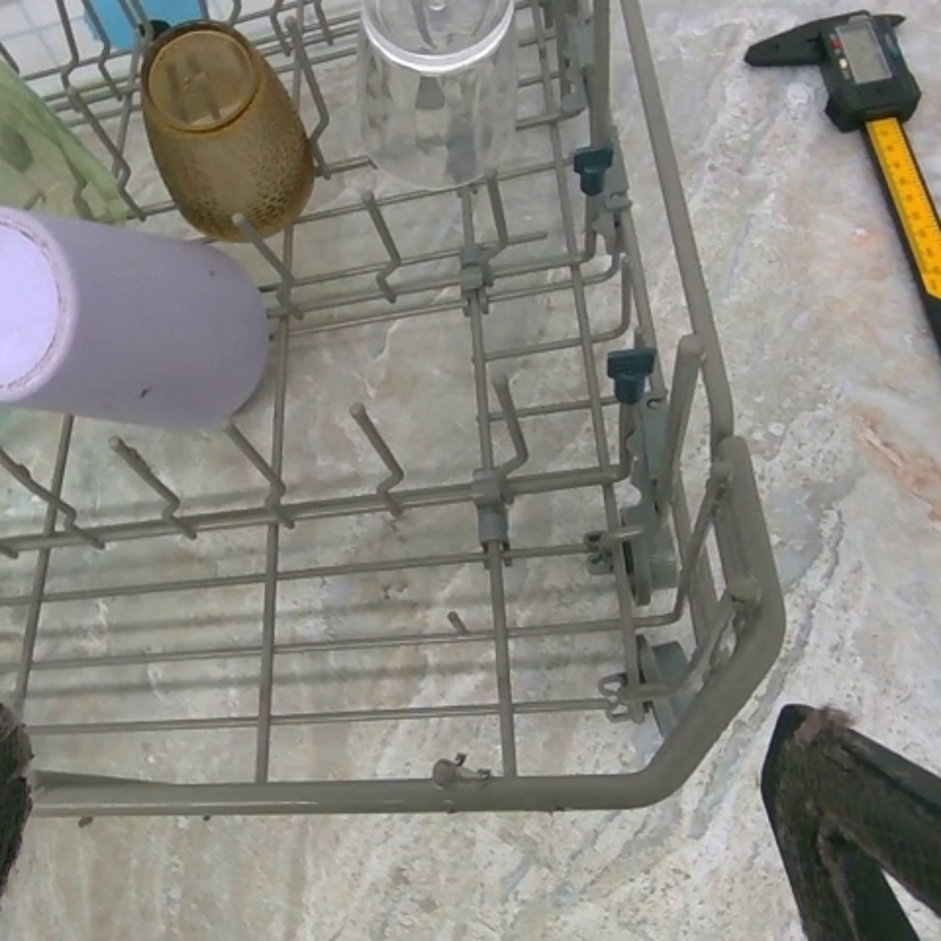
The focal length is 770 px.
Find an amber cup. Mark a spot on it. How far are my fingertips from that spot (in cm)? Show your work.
Where the fingertips would meet: at (392, 751), depth ≈ 9.5 cm
Amber cup: at (226, 136), depth ≈ 30.6 cm
Forward = object depth - fingertip depth = 30.6 - 9.5 = 21.1 cm
Right of the fingertips ≈ -6.2 cm
Down from the fingertips ≈ -16.9 cm
Total distance = sqrt(forward^2 + right^2 + down^2) = sqrt(21.1^2 + (-6.2)^2 + (-16.9)^2) = 27.7 cm
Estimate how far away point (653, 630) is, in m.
0.287
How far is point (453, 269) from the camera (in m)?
0.387
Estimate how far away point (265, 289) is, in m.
0.373
